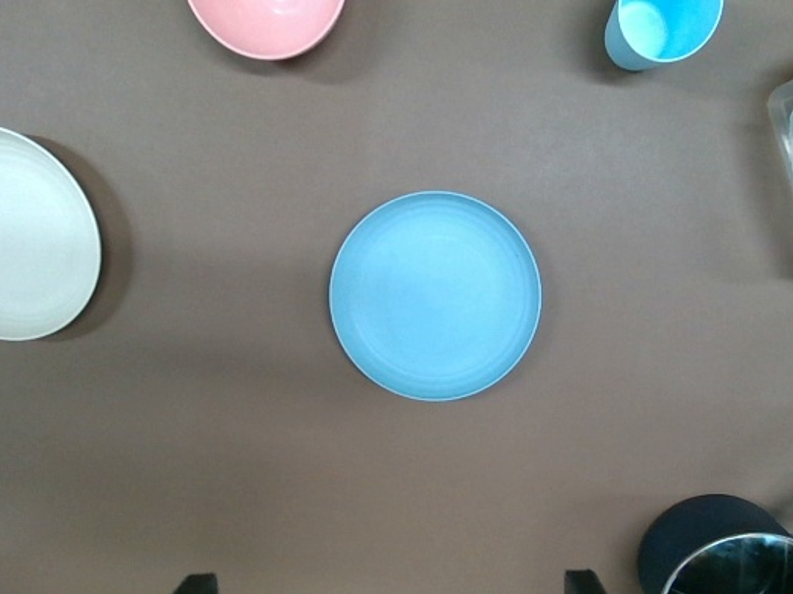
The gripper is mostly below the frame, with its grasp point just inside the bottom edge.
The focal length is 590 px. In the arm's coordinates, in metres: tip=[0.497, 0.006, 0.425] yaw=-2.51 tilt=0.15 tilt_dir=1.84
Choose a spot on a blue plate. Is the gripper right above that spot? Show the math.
Blue plate: pixel (434, 294)
Where the gripper would land: (440, 315)
Gap right in the image ≈ -0.006 m
Gap up in the image ≈ 0.021 m
Image right, in the arm's axes = (cos(yaw), sin(yaw)) = (cos(-2.51), sin(-2.51)) = (-0.807, -0.590)
Image up, in the arm's axes = (-sin(yaw), cos(yaw)) = (0.590, -0.807)
Move = gap right × image right + gap up × image up = -0.006 × (-0.807, -0.590) + 0.021 × (0.590, -0.807) = (0.017, -0.013) m
New position = tip + move = (0.497, 0.006) + (0.017, -0.013) = (0.514, -0.007) m
Length of the move = √(0.017² + (-0.013)²) = 0.021 m
Lined up (within 0.02 m)? 0.021 ≥ 0.02, so no
